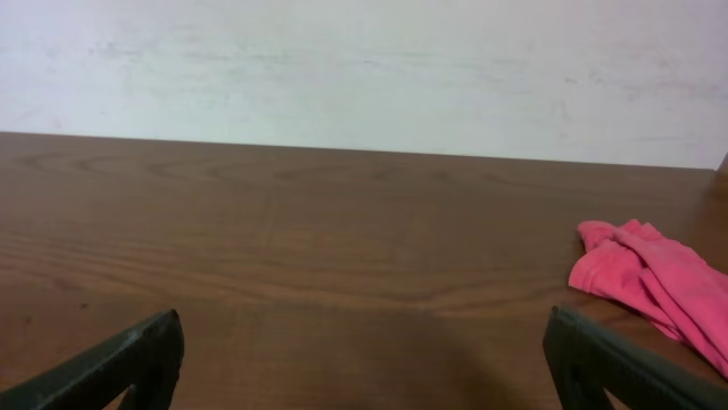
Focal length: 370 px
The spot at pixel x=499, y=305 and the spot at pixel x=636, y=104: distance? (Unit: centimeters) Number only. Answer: 43.0
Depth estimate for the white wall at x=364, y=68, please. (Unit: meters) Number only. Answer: 0.534
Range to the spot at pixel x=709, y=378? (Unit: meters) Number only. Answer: 0.271
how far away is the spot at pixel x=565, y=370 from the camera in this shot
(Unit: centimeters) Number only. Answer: 8.4
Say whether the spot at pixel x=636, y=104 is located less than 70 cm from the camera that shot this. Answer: yes
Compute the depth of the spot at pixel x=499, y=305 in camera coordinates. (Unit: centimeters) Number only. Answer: 33.0
